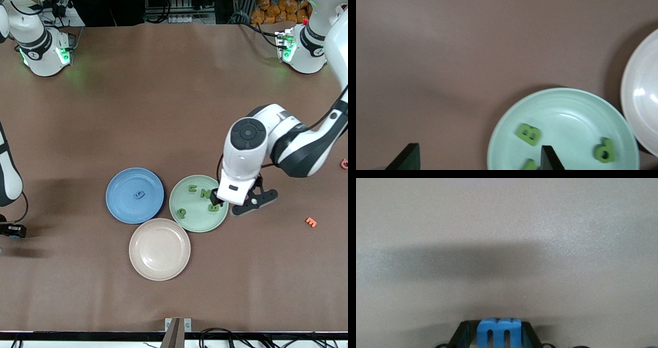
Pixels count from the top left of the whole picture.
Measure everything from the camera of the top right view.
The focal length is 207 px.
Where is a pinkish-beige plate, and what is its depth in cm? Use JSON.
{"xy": [646, 91], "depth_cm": 28.3}
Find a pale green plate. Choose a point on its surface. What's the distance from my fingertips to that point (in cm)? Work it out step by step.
Where the fingertips would meet: at (480, 154), depth ≈ 16.4 cm
Pale green plate: at (572, 112), depth ≈ 28.9 cm
Forward = object depth - fingertip depth = 28.9 - 16.4 = 12.5 cm
Right of the fingertips ≈ 12.0 cm
Down from the fingertips ≈ -1.2 cm
Straight-line distance = √(forward² + right² + down²) = √(12.5² + 12.0² + (-1.2)²) = 17.4 cm
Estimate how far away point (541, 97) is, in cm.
27.9
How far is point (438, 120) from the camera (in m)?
0.309
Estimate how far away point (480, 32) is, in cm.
30.2
